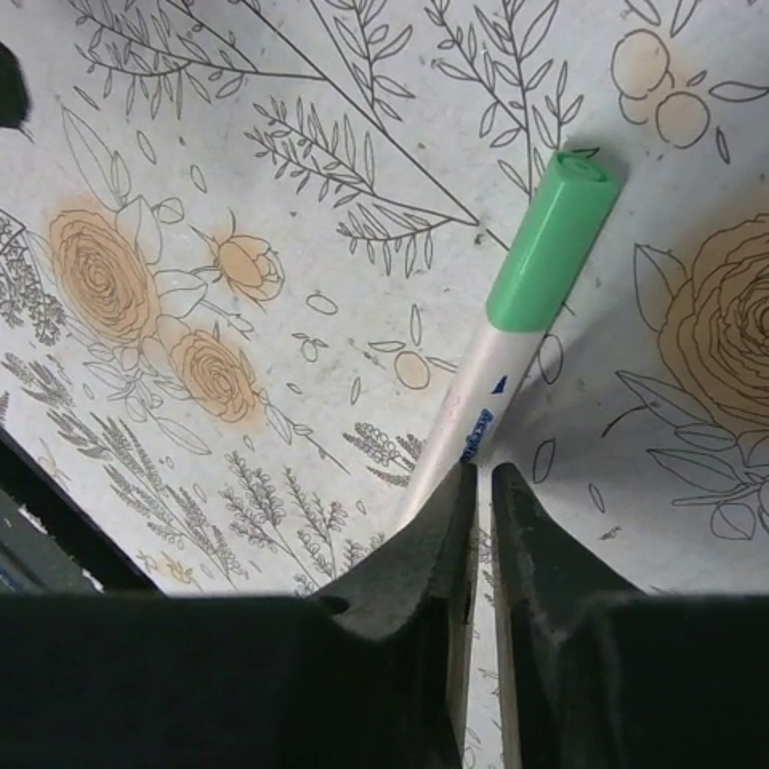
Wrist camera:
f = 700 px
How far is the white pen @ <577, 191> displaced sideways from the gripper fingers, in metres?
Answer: right 0.015 m
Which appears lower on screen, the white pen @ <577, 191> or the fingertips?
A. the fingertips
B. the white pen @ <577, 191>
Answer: A
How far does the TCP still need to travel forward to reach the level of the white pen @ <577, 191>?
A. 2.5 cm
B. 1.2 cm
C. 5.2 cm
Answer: B
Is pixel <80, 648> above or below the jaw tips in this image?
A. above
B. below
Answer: B
